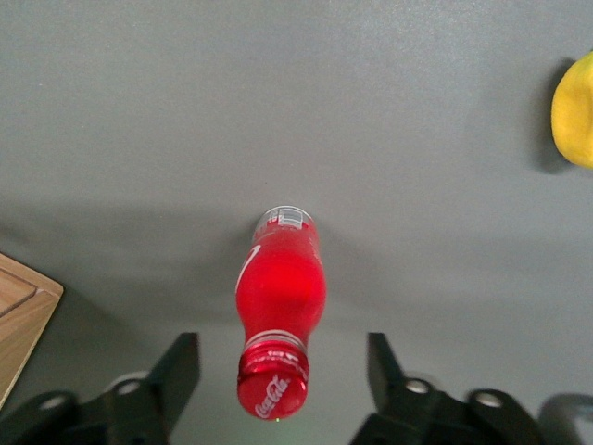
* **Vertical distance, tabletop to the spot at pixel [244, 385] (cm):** 18.1
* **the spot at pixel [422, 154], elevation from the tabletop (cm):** 0.0
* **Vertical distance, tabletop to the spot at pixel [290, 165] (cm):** 0.0
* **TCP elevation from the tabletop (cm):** 15.5
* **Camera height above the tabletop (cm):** 28.9
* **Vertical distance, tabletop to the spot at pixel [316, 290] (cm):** 12.9
